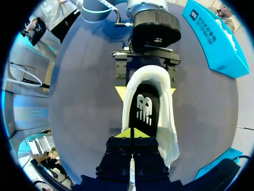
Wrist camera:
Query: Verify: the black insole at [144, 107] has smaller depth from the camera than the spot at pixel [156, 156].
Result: nope
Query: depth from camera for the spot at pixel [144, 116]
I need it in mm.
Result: The depth is 153 mm.
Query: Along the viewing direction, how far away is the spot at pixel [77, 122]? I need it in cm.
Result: Looks like 20.5 cm.
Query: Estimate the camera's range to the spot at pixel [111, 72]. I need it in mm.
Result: It's roughly 209 mm from the lens.
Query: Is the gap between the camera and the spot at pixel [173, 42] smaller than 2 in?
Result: nope
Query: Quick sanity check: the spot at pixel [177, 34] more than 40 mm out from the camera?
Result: yep
